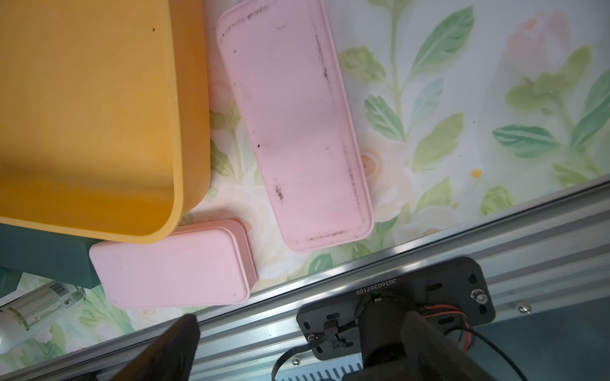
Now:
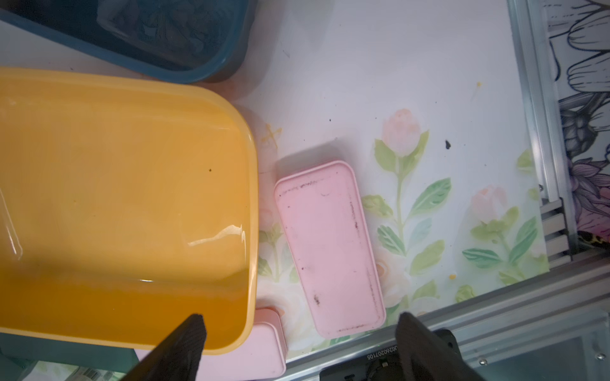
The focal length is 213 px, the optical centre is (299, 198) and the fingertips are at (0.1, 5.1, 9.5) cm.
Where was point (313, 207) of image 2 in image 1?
[266, 48]
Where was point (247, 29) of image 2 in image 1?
out of view
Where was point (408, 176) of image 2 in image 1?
[407, 11]
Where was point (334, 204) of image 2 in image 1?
[294, 41]
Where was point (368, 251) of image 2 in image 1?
[345, 116]
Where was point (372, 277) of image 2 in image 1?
[351, 157]
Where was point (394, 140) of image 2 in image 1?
out of view
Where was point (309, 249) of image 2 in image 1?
[265, 116]
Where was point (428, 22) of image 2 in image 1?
out of view
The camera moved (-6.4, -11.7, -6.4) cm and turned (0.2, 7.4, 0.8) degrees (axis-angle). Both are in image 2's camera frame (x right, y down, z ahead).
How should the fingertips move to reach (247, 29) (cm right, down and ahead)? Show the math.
In image 1: out of view, so can't triangulate
Depth ≈ 19.0 cm
Right of the camera ≈ -4.6 cm
Down from the camera ≈ -14.1 cm
From the fingertips = (right, down, depth) − fingertips = (-4.6, -14.1, 19.0) − (0.1, 5.1, 9.5) = (-4.7, -19.2, 9.5) cm
Would the fingertips close on that exact spot? no
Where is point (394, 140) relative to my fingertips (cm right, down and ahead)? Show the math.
In image 1: out of view, so can't triangulate
Depth ≈ 23.5 cm
Right of the camera ≈ 10.4 cm
Down from the camera ≈ -6.0 cm
From the fingertips = (right, down, depth) − fingertips = (10.4, -6.0, 23.5) − (0.1, 5.1, 9.5) = (10.3, -11.1, 14.0) cm
Would the fingertips close on that exact spot? no
